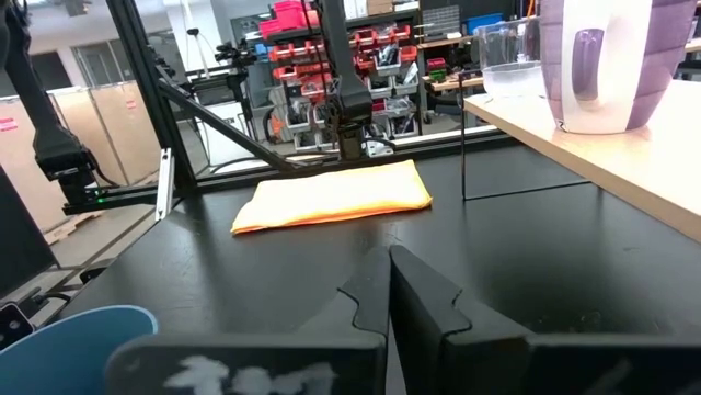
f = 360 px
<question>Please identify which of point x=84, y=53 and point x=363, y=279 is nearest the camera. Answer in a sentence.</question>
<answer>Depth-wise, of point x=84, y=53 and point x=363, y=279, the nearer is point x=363, y=279.</answer>
<question>Which one is less deep in the scene, point x=436, y=120 or point x=431, y=368? Answer in a sentence.</question>
<answer>In the depth comparison of point x=436, y=120 and point x=431, y=368, the closer one is point x=431, y=368.</answer>
<question>Which of point x=581, y=61 or point x=99, y=19 is the shorter distance from the camera? Answer in a sentence.</question>
<answer>Comparing point x=581, y=61 with point x=99, y=19, the nearer to the camera is point x=581, y=61.</answer>
<question>What's the z-distance of point x=145, y=55 from the camera, in mm? Answer in a sentence.</question>
<answer>In this image, the depth of point x=145, y=55 is roughly 638mm.</answer>
